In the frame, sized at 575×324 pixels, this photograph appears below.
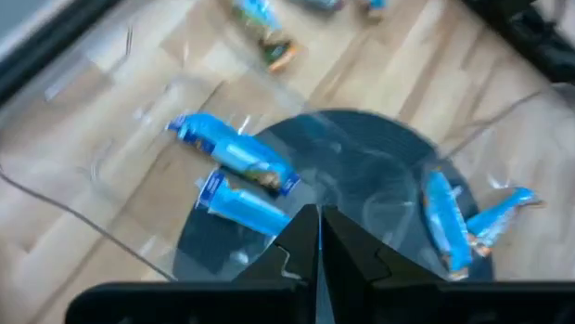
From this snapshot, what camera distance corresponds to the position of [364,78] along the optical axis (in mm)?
370

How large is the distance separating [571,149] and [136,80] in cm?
60.0

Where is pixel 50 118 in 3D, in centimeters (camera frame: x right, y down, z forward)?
(-21.5, -3.9, 27.3)

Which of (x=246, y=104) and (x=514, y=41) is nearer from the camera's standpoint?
(x=246, y=104)

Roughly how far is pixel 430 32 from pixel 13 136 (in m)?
0.488

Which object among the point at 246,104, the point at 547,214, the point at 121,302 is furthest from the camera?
the point at 547,214

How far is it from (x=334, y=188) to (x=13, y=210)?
293mm

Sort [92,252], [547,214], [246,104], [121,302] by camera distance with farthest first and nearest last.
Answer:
[547,214], [246,104], [92,252], [121,302]

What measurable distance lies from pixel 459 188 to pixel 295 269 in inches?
15.01

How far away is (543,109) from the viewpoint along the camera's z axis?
44.3 centimetres

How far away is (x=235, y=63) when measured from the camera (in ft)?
1.082

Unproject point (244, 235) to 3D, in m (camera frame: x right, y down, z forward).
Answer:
(-0.043, 0.072, 0.297)

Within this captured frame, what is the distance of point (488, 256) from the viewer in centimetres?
36.8

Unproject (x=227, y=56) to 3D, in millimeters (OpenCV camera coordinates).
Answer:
(-65, -115, 329)

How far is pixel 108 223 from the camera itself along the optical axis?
0.270 metres

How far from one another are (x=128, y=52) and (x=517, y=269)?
52.7 centimetres

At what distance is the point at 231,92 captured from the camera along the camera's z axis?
1.059 feet

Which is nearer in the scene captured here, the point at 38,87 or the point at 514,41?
the point at 38,87

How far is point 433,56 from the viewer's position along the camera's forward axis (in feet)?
1.332

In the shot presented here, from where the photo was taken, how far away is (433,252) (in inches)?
13.67

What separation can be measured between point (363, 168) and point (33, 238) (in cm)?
32.0

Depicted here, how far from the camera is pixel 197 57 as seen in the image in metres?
0.319

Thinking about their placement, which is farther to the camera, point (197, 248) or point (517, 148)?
point (517, 148)
